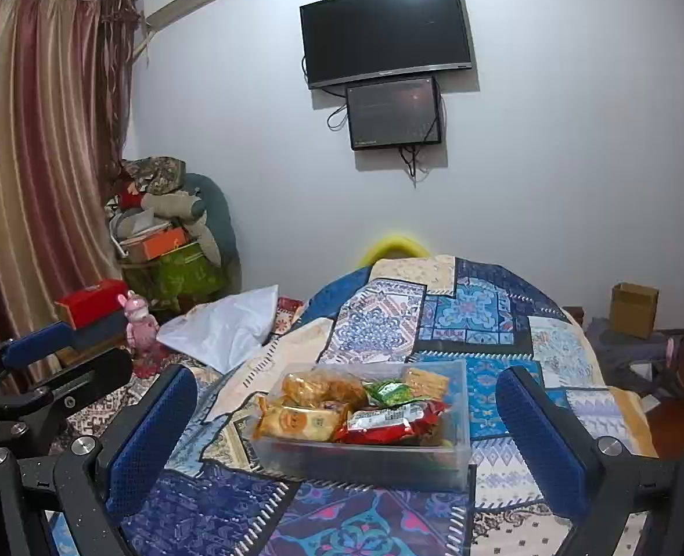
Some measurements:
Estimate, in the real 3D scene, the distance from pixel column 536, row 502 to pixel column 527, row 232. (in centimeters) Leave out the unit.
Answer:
134.4
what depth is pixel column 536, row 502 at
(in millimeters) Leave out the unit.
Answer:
272
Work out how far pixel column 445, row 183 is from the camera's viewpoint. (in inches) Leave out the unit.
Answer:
57.5
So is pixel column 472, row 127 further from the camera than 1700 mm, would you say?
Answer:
No.
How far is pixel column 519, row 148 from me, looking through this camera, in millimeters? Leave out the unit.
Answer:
1289
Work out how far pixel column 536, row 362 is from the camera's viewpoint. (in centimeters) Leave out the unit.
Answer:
52.8
